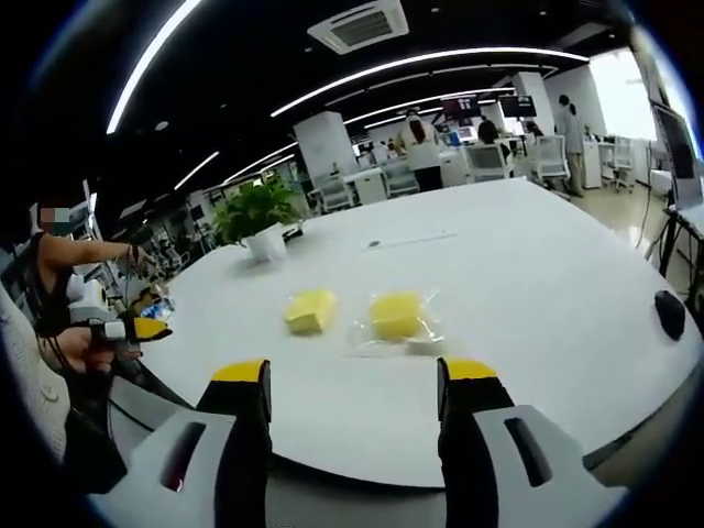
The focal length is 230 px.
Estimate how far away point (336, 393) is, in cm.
27.5
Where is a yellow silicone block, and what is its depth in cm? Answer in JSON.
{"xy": [309, 312], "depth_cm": 40.5}
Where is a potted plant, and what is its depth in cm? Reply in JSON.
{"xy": [250, 219], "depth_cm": 79.3}
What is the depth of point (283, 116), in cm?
453.5
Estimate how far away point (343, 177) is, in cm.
350.4
